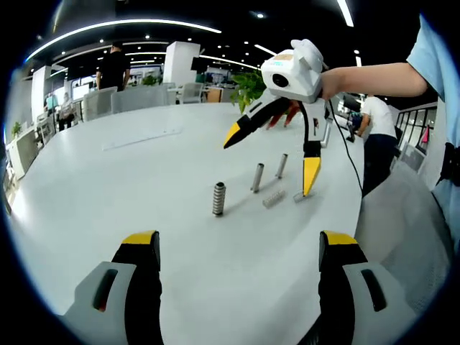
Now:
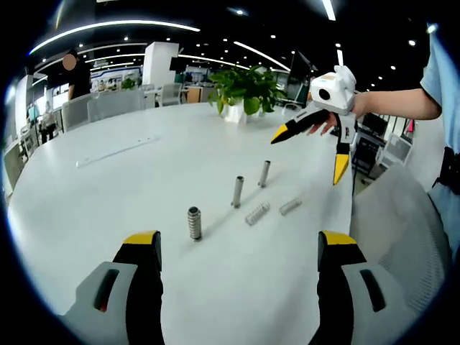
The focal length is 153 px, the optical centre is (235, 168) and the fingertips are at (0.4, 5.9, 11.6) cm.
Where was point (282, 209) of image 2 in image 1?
[296, 198]
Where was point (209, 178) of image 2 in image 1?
[231, 166]
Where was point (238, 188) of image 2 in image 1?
[258, 174]
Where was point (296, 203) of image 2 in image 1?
[309, 195]
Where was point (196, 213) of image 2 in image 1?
[222, 188]
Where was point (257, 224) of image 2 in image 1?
[273, 209]
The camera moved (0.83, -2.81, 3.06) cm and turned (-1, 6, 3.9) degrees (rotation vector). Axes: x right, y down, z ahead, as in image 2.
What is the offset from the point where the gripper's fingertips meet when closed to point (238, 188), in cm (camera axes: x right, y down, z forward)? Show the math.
Match in image 1: (258, 174)
Lens distortion: small
Corrected for the turn = (258, 174) rotated by (1, -6, -3.9) degrees = (242, 170)
Shift in y = 170 - 188 = -18 px
Pixels from centre = 170 - 168 = 2 px
Depth = (focal length * move down - pixels from centre * move ahead) / shift = (153 * (-2.81) - 2 * 3.06) / (-18) = (-429.93 - 6.12) / (-18) = -436.05 / (-18) = 24.2 cm
Right of the camera ≈ 0.4 cm
Down from the camera ≈ 3.3 cm
From the fingertips = (right, down, depth) - fingertips = (0.4, 3.3, 24.2) - (0.4, 5.9, 11.6) = (0.0, -2.6, 12.6) cm
Would the fingertips close on that exact spot? no
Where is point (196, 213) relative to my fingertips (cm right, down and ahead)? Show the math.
Match in image 1: (222, 188)
Lens distortion: too large to triangulate
Depth by eye ≈ 16.3 cm
Right of the camera ≈ -4.4 cm
Down from the camera ≈ 5.2 cm
From the fingertips = (right, down, depth) - fingertips = (-4.4, 5.2, 16.3) - (0.4, 5.9, 11.6) = (-4.8, -0.7, 4.7) cm
Would the fingertips close on that exact spot? no
